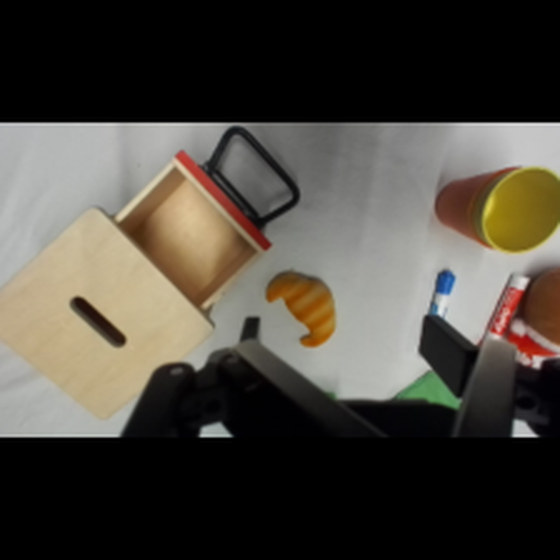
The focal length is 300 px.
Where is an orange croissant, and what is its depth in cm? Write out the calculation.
Position in the image: (308, 301)
Edge pixels: (283, 275), (331, 336)
Size in pixels = √((331 − 283)² + (336 − 275)²) = 78 px
Physical size ≈ 10.6 cm
Distance from the camera = focal length × physical size ÷ size in pixels = 300 × 10.6 ÷ 78 = 40.8 cm
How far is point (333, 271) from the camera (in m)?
0.40
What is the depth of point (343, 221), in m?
0.38
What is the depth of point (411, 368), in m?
0.45
